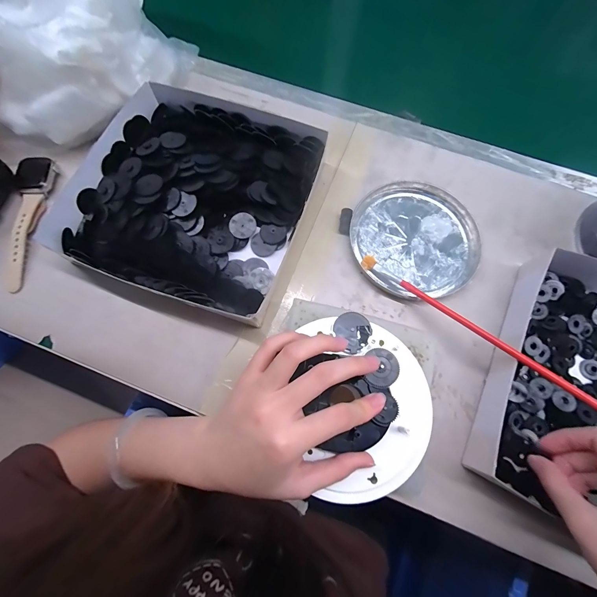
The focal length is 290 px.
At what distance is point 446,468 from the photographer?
237 mm

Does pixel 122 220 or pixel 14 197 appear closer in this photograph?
pixel 122 220

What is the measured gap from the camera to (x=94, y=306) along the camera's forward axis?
27.1 cm

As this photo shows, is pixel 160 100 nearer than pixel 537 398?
No

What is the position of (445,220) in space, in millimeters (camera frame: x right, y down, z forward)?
(156, -83, 304)

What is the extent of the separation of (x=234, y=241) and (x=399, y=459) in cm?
23.1

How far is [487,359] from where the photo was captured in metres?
0.262

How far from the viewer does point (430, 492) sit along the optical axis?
23.0 centimetres

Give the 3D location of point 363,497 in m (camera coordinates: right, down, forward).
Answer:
(0.044, 0.133, 0.192)

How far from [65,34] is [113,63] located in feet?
0.120

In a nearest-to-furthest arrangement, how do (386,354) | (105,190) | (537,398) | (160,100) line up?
1. (386,354)
2. (537,398)
3. (105,190)
4. (160,100)

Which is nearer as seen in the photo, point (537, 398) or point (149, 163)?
point (537, 398)

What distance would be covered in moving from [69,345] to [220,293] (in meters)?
0.145

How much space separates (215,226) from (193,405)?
169 millimetres

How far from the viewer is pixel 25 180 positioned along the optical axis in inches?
11.70

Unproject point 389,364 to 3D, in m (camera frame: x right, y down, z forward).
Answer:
(0.066, 0.048, 0.207)

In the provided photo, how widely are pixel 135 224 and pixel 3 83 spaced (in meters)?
0.190

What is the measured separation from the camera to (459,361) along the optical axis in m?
0.262

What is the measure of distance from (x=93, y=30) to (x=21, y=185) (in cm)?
16.6

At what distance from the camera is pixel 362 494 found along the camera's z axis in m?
0.192

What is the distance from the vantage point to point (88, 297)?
27.3 centimetres

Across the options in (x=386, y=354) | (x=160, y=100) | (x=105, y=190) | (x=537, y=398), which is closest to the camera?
(x=386, y=354)

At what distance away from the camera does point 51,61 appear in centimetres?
25.7
